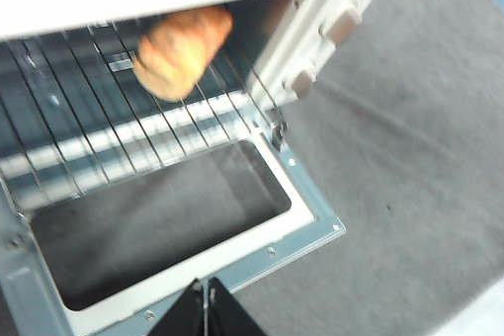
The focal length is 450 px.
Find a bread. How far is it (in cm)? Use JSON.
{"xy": [177, 49], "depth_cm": 34.5}
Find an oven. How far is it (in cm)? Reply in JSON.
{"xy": [112, 194], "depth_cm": 41.7}
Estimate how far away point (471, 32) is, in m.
0.725
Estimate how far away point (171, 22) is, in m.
0.345
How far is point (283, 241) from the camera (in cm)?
40.0
